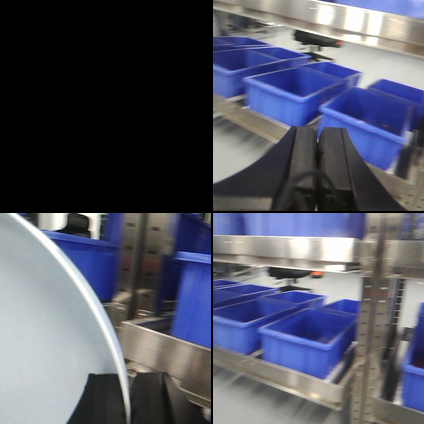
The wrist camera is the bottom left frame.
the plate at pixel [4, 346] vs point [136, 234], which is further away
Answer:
Point [136, 234]
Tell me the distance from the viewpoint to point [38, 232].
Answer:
11.2 cm
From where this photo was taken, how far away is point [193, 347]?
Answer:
51.3 cm
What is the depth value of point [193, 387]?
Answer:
51.5 cm
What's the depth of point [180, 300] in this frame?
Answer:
53.2 cm
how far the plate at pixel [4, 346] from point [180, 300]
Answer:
42.9 cm
